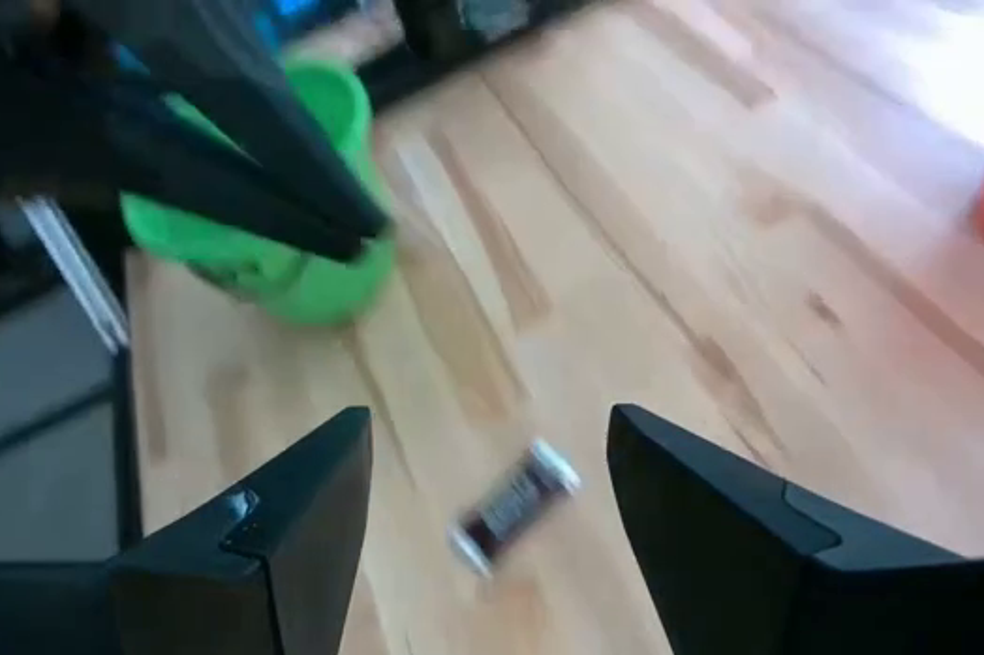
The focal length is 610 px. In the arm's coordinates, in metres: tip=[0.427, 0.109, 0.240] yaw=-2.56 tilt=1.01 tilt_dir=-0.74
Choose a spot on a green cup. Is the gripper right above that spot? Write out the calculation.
Green cup: at (310, 289)
Where the gripper would land: (645, 639)
Offset right in the image ≈ -0.170 m
Offset up in the image ≈ 0.202 m
Image right, in the arm's axes = (cos(yaw), sin(yaw)) = (cos(-2.56), sin(-2.56)) = (-0.836, -0.549)
Image up, in the arm's axes = (-sin(yaw), cos(yaw)) = (0.549, -0.836)
Move = offset right · image right + offset up · image up = -0.170 · (-0.836, -0.549) + 0.202 · (0.549, -0.836) = (0.253, -0.076) m
Target = tip + move = (0.427, 0.109) + (0.253, -0.076) = (0.680, 0.033) m
Length of the move = √(0.253² + (-0.076)²) = 0.264 m
Lined up (within 0.02 m)? 0.264 ≥ 0.02, so no
